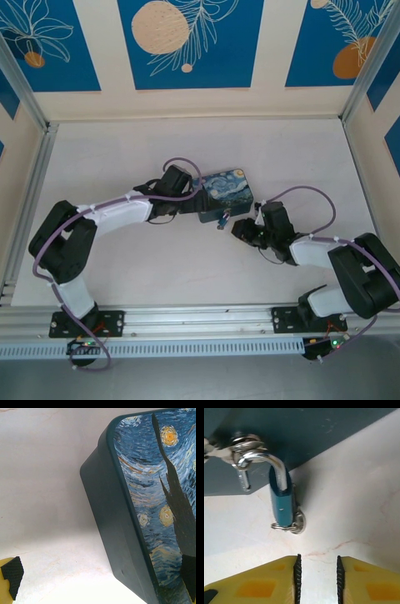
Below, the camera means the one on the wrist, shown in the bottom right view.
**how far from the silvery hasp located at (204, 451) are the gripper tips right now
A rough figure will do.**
6 cm

